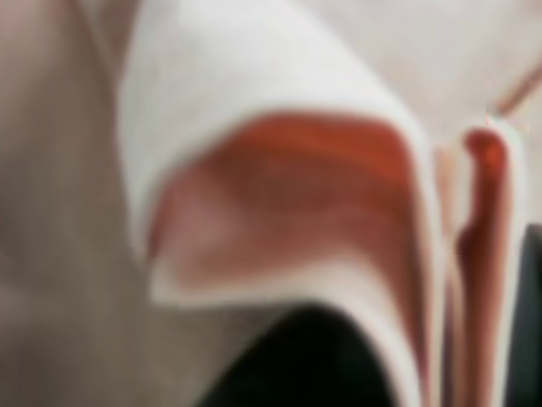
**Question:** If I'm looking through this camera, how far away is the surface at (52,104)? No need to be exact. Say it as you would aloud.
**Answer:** Sixteen centimetres.

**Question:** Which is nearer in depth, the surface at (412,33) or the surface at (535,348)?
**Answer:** The surface at (535,348).

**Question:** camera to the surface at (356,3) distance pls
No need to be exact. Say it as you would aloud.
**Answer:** Seventeen centimetres.

